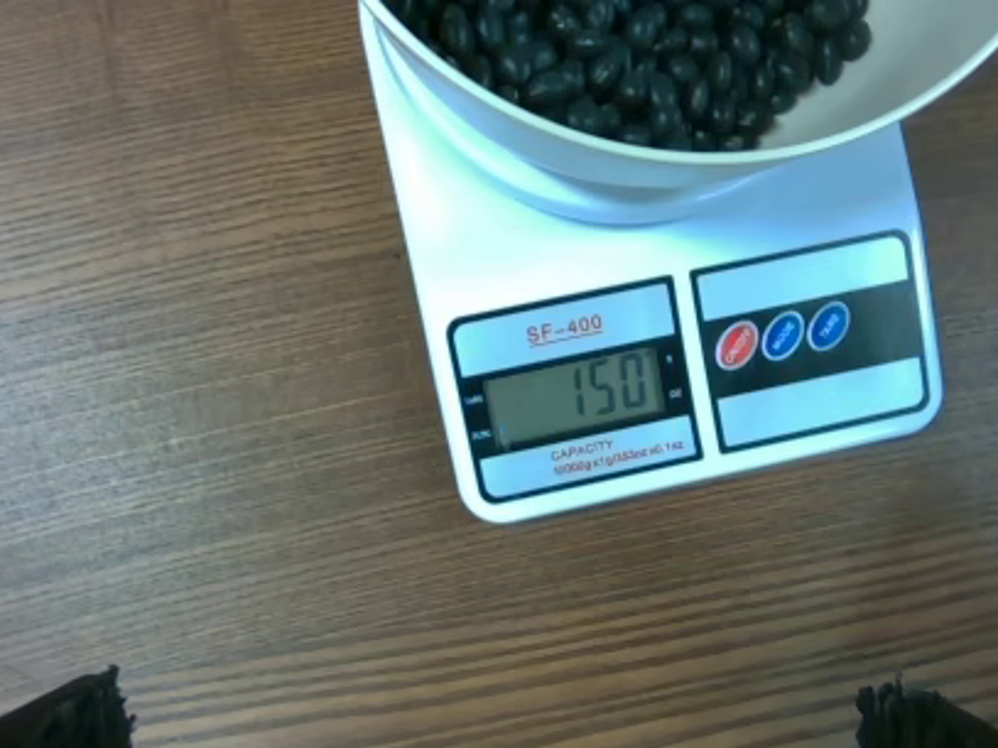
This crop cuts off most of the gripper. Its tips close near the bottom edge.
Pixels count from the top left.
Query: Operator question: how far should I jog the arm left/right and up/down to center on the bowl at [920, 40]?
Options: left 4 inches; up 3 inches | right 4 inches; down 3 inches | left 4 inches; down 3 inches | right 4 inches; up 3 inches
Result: right 4 inches; up 3 inches
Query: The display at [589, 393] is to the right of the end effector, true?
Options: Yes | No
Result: Yes
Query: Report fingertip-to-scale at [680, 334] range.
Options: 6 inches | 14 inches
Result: 6 inches
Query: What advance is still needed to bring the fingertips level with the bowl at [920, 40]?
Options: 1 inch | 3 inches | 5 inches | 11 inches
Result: 5 inches
